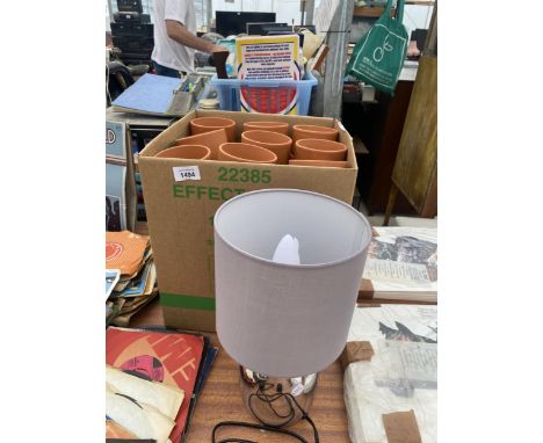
Depth-wise, pixel (232, 210) or the cardboard box: which comes first?
a) the cardboard box
b) pixel (232, 210)
Answer:
b)
Say the depth of pixel (186, 213).
a) 1.354 metres
b) 0.891 metres
Answer:
b)
Find the distance between the terracotta plant pot near (246, 153) and the camera.
a) 0.499 metres
b) 0.265 metres
c) 0.942 metres
Answer:
c)
How far away from the viewer does pixel (399, 326) sit?
a) 0.516 metres
b) 1.012 metres
Answer:
b)
Please report the distance between the lens and pixel (241, 350).
a) 0.689 metres
b) 0.342 metres
Answer:
a)
